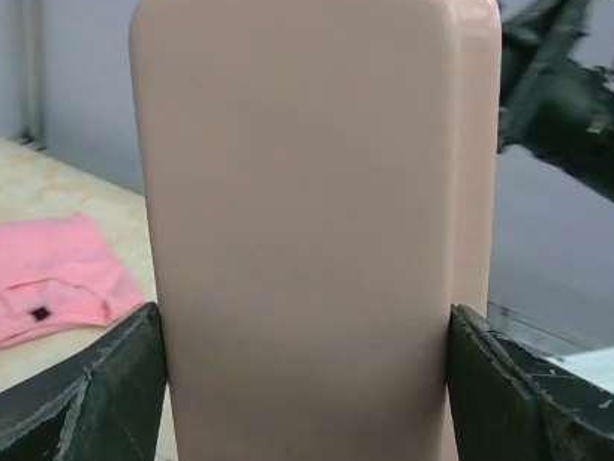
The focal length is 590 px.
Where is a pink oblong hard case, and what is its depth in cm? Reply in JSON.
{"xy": [313, 110], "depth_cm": 11.7}
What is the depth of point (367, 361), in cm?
13.4
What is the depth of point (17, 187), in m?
0.816
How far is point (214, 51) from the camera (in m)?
0.114
